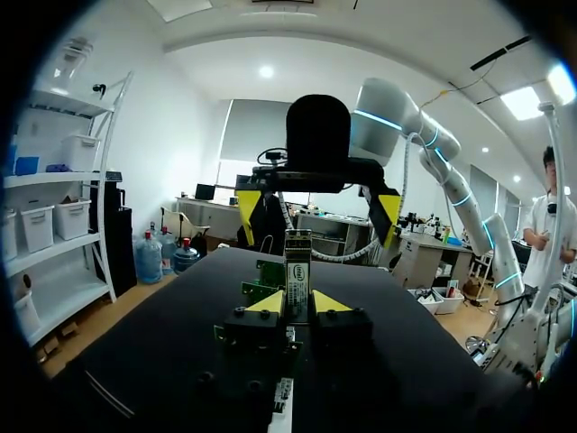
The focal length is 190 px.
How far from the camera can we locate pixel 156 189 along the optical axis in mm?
1926

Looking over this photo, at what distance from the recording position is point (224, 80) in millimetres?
2119

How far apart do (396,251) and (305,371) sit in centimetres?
225.6

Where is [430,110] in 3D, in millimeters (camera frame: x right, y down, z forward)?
(1888, -1563, 1859)

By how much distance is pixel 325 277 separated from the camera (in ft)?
1.936

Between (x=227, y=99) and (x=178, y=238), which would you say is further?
(x=227, y=99)

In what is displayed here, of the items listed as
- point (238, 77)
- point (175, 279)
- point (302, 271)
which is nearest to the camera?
point (302, 271)

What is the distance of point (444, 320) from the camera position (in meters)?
1.359

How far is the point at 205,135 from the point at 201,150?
276 millimetres

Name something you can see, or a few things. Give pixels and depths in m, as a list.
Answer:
- optical module [297, 262]: 0.102 m

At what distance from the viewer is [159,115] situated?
1.594 m

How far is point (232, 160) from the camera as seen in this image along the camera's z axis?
3002 mm

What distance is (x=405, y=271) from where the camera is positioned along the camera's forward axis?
180.2 centimetres

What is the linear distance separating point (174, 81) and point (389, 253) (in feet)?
12.027

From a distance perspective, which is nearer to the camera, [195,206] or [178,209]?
[178,209]

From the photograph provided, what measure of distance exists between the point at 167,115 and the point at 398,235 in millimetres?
3290

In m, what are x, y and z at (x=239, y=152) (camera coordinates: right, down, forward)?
(-0.990, -1.166, 2.977)

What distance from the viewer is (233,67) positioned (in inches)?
69.89
